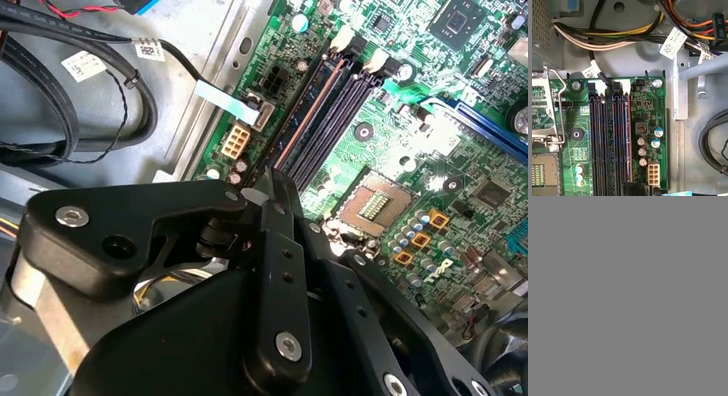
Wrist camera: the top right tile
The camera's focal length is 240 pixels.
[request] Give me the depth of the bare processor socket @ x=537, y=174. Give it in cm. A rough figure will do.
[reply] around 21 centimetres
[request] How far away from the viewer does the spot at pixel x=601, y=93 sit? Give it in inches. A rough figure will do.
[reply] around 8 inches
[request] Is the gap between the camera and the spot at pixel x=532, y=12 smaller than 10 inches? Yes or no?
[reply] yes
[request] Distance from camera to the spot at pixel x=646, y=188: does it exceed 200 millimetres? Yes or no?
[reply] no
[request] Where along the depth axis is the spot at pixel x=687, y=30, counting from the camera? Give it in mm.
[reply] around 184 millimetres
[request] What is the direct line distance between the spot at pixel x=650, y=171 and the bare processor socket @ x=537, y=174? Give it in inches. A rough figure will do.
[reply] around 4 inches
